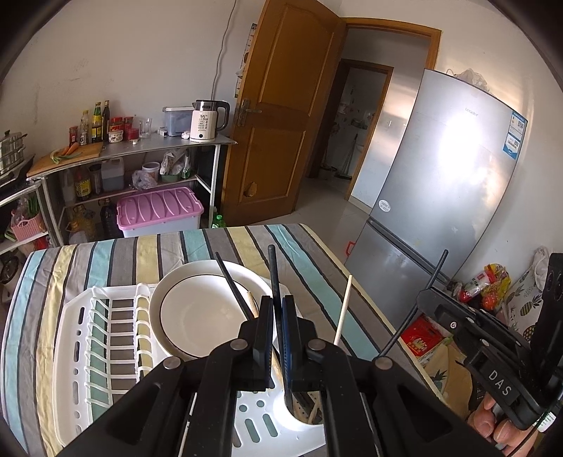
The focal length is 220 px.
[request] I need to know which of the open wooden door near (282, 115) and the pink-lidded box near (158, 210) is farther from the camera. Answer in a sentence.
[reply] Ranking the open wooden door near (282, 115) and the pink-lidded box near (158, 210) by depth, the farther comes out as the open wooden door.
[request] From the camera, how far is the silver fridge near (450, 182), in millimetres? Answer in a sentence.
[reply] Measured from the camera, the silver fridge near (450, 182) is 601 millimeters away.
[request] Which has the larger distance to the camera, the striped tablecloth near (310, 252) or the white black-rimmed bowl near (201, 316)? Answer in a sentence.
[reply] Between the striped tablecloth near (310, 252) and the white black-rimmed bowl near (201, 316), the greater distance from the camera belongs to the striped tablecloth.
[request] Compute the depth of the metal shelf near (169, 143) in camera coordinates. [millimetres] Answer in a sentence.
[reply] The metal shelf near (169, 143) sits 950 millimeters from the camera.
